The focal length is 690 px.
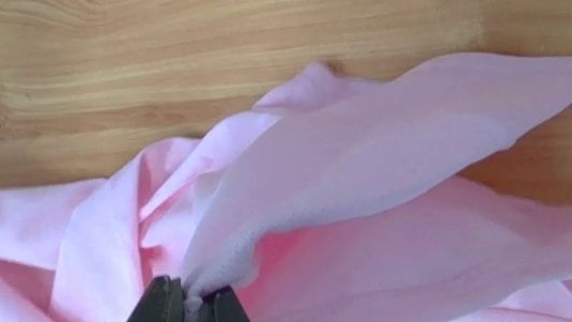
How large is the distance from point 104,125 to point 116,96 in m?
0.022

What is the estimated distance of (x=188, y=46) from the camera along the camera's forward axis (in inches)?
16.74

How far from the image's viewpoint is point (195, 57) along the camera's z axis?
1.394ft

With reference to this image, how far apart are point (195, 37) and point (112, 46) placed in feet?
0.208

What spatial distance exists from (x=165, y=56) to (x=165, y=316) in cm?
33.8

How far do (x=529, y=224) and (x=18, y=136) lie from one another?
1.146 ft

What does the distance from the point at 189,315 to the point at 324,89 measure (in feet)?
0.902

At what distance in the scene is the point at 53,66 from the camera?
1.545 ft

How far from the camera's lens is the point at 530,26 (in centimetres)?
34.8

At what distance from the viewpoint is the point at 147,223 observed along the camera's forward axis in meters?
0.428

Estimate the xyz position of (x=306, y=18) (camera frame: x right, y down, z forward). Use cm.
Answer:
(1.0, -7.8, 39.3)

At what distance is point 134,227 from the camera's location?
1.382 feet

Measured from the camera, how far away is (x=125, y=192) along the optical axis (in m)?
0.422

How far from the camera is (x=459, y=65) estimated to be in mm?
348

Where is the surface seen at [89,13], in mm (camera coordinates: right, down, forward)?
(-132, -98, 454)

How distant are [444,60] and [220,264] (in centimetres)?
24.3

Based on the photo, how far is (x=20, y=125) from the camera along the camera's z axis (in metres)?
0.489

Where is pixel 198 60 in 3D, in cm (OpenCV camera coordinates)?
(-5.5, -6.1, 42.3)
